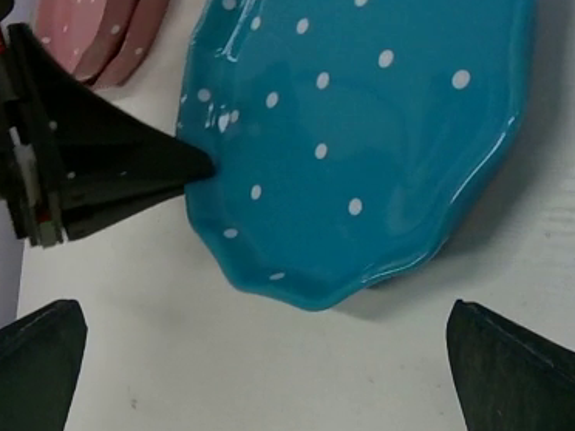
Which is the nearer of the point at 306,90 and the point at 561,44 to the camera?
the point at 561,44

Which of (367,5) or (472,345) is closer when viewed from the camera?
(472,345)

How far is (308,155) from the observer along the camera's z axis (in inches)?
10.89

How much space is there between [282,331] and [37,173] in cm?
13.5

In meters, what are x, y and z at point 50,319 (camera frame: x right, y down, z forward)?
(-0.051, 0.022, 0.129)

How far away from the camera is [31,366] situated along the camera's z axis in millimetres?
117

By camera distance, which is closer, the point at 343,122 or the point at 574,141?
the point at 574,141

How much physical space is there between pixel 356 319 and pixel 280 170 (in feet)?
0.25

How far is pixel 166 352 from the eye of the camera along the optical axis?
37.9 cm

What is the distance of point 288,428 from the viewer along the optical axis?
287 millimetres

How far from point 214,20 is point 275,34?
4.2cm

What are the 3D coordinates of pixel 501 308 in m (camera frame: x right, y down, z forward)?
(0.073, 0.032, 0.211)

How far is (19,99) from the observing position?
0.910ft

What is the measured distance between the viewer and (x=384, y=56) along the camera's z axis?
251mm

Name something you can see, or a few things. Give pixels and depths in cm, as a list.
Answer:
- blue white-dotted plate (368,79): 25.6 cm

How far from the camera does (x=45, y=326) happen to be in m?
0.12

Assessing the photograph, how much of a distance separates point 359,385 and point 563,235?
10.5cm

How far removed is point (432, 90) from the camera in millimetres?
231
